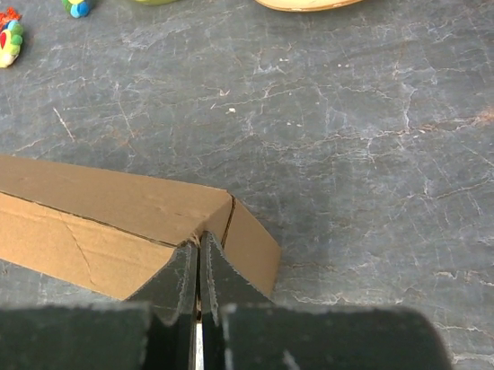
Tell me the sideways offset of the cardboard at column 100, row 230 relative to the end effector. Round it. Spell it out.
five centimetres to the left
